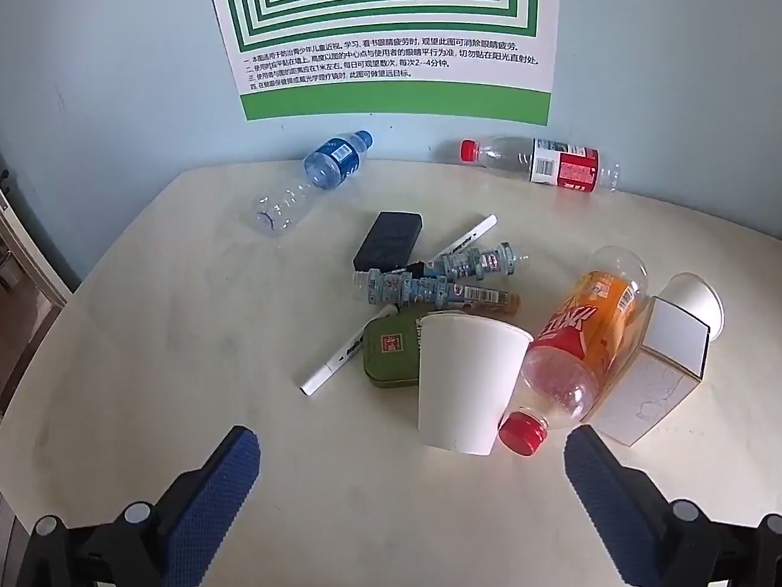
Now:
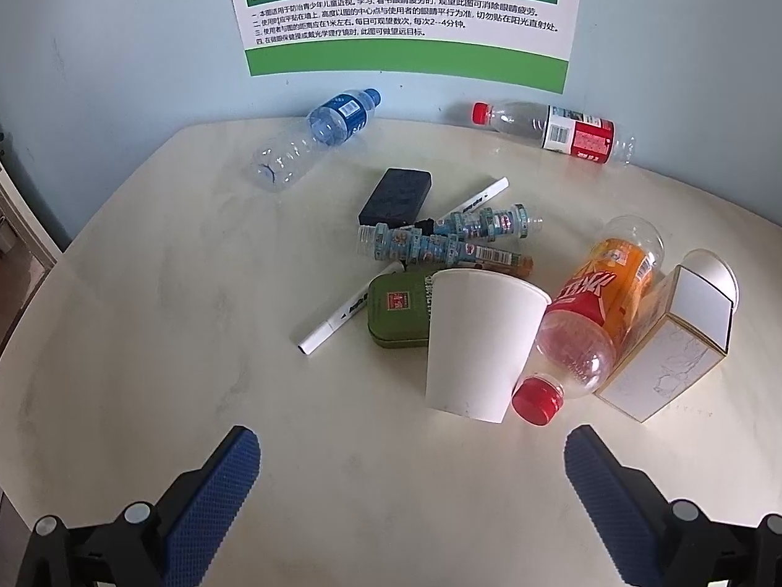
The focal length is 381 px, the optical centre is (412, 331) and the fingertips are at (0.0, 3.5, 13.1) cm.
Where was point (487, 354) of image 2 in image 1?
[473, 392]
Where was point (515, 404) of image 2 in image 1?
[502, 437]
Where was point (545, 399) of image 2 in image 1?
[529, 432]
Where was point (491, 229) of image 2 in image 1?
[478, 268]
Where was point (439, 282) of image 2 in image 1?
[427, 327]
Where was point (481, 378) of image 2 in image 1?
[469, 414]
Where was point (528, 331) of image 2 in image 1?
[511, 369]
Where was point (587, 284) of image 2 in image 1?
[569, 319]
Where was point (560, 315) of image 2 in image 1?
[543, 350]
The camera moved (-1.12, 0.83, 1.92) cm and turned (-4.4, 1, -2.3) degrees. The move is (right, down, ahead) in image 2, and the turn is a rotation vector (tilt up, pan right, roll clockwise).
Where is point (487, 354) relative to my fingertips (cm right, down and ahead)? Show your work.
In image 1: (473, 392)
Lens distortion: small
With the camera's turn undone = (473, 392) rotated by (4.4, -1, 2.3) degrees = (464, 364)
Parallax in x = 464 − 487 = -23 px
Pixels from centre = 464 − 412 = 52 px
Depth = (focal length × move right − pixels from centre × move ahead) / parallax = (381 × (-1.12) − 52 × 1.92) / (-23) = (-426.72 − 99.84) / (-23) = -526.56 / (-23) = 22.9 cm
Right of the camera = (x − centre x) × depth / focal length = (487 − 412) × 22.9 / 381 = 4.5 cm
Down from the camera = (y − centre y) × depth / focal length = (354 − 331) × 22.9 / 381 = 1.4 cm
Offset = (right, down, depth) − fingertips = (4.5, 1.4, 22.9) − (0.0, 3.5, 13.1) = (4.5, -2.1, 9.8) cm
Between the fingers? no
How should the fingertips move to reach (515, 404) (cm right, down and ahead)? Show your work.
In image 1: (502, 437)
Lens distortion: small
With the camera's turn undone = (502, 437) rotated by (4.4, -1, 2.3) degrees = (490, 409)
Parallax in x = 490 − 515 = -25 px
Pixels from centre = 490 − 412 = 78 px
Depth = (focal length × move right − pixels from centre × move ahead) / parallax = (381 × (-1.12) − 78 × 1.92) / (-25) = (-426.72 − 149.76) / (-25) = -576.48 / (-25) = 23.1 cm
Right of the camera ≈ 6.5 cm
Down from the camera ≈ 4.6 cm
Offset = (right, down, depth) − fingertips = (6.5, 4.6, 23.1) − (0.0, 3.5, 13.1) = (6.5, 1.1, 10.0) cm
Between the fingers? no
